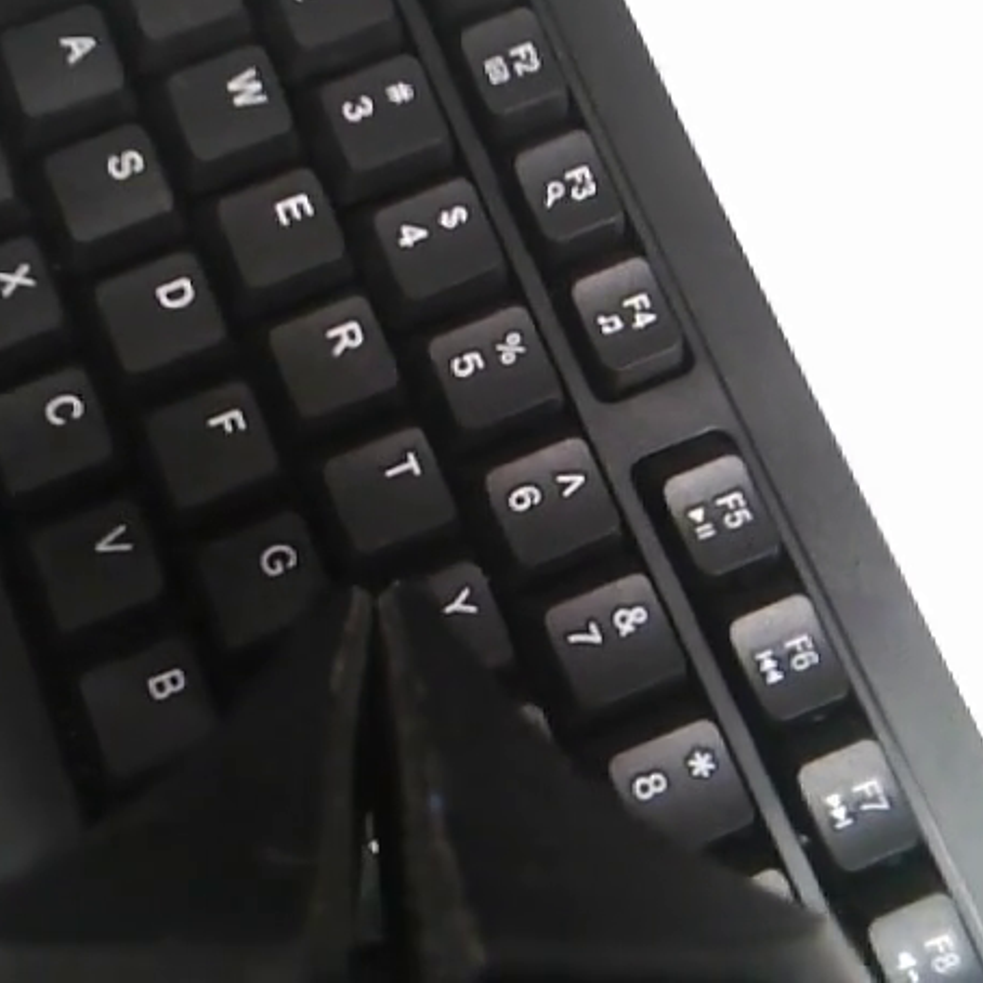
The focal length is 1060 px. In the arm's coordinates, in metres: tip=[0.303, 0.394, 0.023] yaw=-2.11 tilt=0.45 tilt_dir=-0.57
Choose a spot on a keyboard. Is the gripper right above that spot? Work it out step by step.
Keyboard: at (169, 312)
Where the gripper would land: (370, 706)
Offset right in the picture ~ -0.027 m
Offset up in the picture ~ 0.048 m
Picture right, in the arm's axes = (cos(yaw), sin(yaw)) = (cos(-2.11), sin(-2.11)) = (-0.513, -0.858)
Picture up, in the arm's axes = (-sin(yaw), cos(yaw)) = (0.858, -0.513)
Move = offset right * picture right + offset up * picture up = -0.027 * (-0.513, -0.858) + 0.048 * (0.858, -0.513) = (0.055, -0.001) m
Goal = tip + move = (0.303, 0.394) + (0.055, -0.001) = (0.358, 0.393) m
Distance to move = sqrt(0.055**2 + (-0.001)**2) = 0.055 m
Lined up (within 0.02 m)? 0.055 >= 0.02, so no
